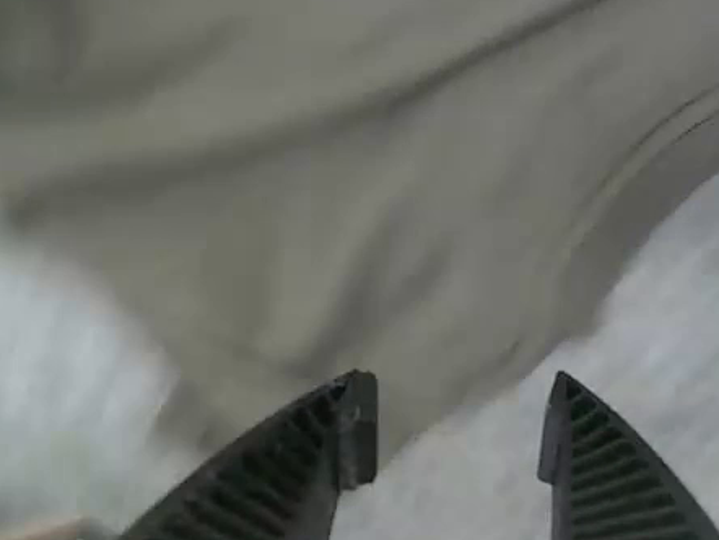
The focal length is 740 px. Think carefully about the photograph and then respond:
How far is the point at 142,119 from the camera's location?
9.15 inches

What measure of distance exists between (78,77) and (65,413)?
113 millimetres

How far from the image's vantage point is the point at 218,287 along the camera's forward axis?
9.77 inches

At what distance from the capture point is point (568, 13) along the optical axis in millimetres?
224

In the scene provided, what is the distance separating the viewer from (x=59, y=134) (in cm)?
23.3

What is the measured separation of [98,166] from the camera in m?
0.237

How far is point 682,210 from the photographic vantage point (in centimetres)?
24.3

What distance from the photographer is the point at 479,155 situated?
0.236 meters

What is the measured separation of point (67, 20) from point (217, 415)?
0.442 ft

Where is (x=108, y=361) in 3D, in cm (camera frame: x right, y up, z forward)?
(-8.4, -3.1, 25.6)

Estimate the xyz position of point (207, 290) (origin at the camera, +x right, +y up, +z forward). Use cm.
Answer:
(-5.0, -0.7, 24.9)

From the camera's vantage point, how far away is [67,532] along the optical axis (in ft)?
0.901

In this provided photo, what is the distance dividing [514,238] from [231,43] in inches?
4.28

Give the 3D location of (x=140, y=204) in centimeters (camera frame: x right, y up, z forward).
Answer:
(-6.9, 2.1, 24.1)

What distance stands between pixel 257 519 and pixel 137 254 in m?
0.164

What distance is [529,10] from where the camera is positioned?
0.734 feet

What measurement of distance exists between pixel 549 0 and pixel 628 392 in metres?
0.138
